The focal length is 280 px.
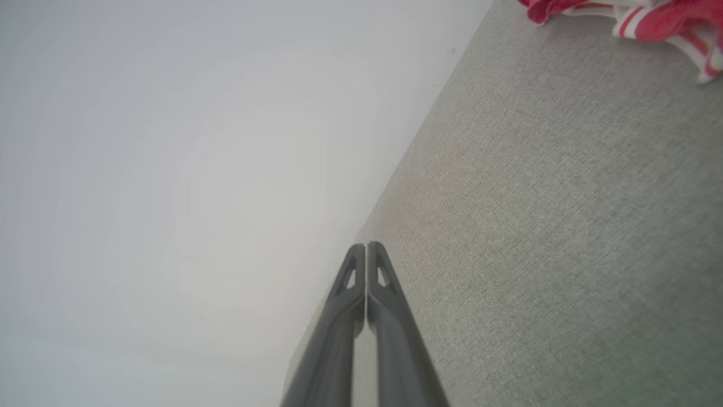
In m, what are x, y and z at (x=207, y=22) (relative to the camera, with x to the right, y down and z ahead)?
(-0.220, -0.258, 0.391)

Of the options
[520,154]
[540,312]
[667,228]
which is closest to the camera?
[667,228]

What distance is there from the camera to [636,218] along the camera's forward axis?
0.12 m

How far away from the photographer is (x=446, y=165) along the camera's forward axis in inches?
10.98

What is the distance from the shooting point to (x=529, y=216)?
17.3 cm

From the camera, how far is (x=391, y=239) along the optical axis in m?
0.33

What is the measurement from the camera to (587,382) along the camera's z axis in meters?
0.12

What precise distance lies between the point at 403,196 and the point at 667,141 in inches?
9.67

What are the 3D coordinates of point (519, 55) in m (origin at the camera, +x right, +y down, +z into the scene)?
(0.139, -0.129, 0.239)

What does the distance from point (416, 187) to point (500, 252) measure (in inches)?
5.96

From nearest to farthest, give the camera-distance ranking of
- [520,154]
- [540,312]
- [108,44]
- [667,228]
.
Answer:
1. [667,228]
2. [540,312]
3. [520,154]
4. [108,44]

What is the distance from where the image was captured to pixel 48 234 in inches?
19.70

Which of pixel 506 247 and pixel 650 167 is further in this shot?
pixel 506 247

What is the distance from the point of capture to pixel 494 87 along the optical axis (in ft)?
0.84

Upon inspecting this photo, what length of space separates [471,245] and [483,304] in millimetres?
44

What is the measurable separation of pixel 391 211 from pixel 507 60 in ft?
0.67

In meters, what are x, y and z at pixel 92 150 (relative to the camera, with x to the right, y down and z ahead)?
(-0.439, -0.085, 0.441)

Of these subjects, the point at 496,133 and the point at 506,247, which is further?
the point at 496,133

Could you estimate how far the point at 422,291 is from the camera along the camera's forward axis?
24.1cm

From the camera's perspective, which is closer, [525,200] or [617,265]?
[617,265]

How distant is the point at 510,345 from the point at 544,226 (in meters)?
0.07

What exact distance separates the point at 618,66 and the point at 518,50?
10.7 cm

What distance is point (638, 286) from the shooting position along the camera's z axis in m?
0.12
